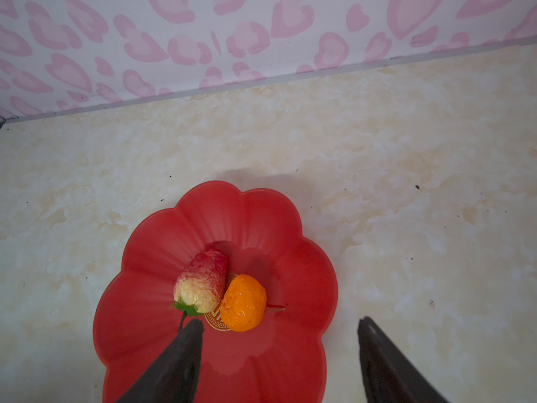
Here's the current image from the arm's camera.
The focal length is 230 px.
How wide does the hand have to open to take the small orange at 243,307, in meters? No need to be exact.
around 0.04 m
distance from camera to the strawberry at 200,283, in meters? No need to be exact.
around 0.24 m
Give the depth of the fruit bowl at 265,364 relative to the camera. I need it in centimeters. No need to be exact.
around 23 cm
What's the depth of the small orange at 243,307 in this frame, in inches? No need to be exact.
around 9 in
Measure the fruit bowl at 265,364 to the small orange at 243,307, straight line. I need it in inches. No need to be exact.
around 3 in
